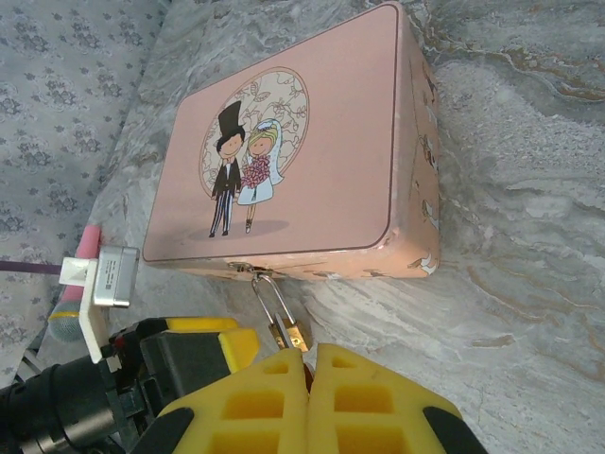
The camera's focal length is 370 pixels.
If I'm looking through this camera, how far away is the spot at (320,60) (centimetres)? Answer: 26.3 cm.
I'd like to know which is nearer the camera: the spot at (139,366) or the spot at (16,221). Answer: The spot at (139,366).
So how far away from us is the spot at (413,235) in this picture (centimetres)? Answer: 21.1 cm.
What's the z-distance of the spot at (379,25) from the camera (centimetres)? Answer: 23.9 cm.
